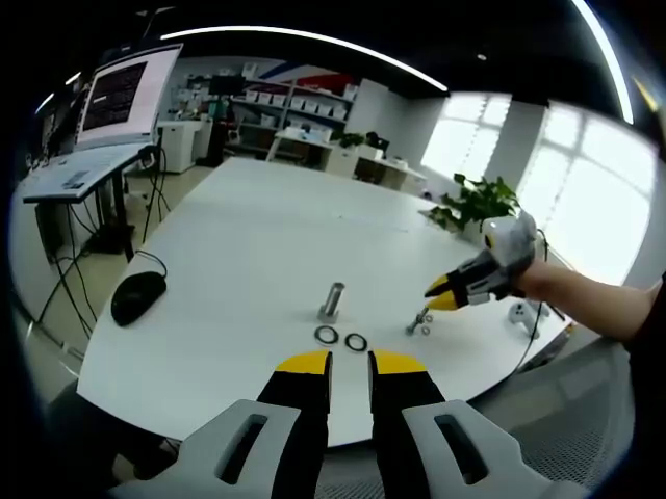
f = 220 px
In this picture, how far from the camera is the big white table located at x=260, y=239?
around 0.45 metres
If you stretched a string from the big white table located at x=260, y=239 straight to pixel x=336, y=94, how long would it be?
around 5.71 metres
I want to know how far pixel x=297, y=291 is from the camera.
around 0.36 metres
How much distance separates the camera from pixel x=356, y=143?
around 3.19 metres
What's the 3D distance pixel x=491, y=120 to pixel x=356, y=143?
around 2.38 metres
Estimate how far pixel x=517, y=135 lies from pixel x=297, y=291 in the physical scene.
around 3.54 metres
Find the depth of pixel x=336, y=94.
around 4.52 metres
